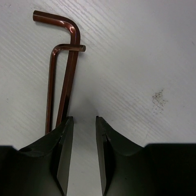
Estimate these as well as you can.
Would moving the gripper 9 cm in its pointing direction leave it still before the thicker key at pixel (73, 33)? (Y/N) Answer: N
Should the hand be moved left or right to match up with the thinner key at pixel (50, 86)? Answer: left
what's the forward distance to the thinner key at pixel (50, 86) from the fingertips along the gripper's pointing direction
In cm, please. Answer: 1.6 cm
